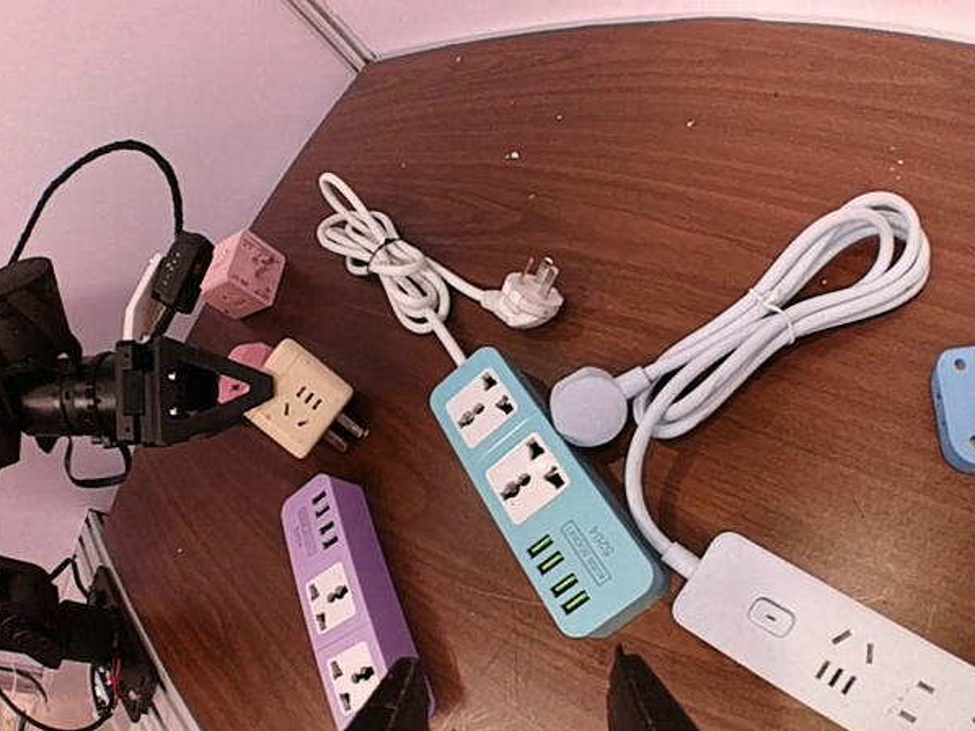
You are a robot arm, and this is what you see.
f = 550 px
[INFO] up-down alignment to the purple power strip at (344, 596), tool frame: down 13.5 cm
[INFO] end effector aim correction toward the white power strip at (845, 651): right 12.5 cm / down 7.0 cm
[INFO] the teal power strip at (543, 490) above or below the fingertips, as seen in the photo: above
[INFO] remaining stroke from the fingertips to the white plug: 17.2 cm
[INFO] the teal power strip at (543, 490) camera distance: 25.3 cm
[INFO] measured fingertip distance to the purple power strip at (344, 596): 22.4 cm
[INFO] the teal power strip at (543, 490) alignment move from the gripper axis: right 1.4 cm / down 5.8 cm
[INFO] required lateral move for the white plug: right
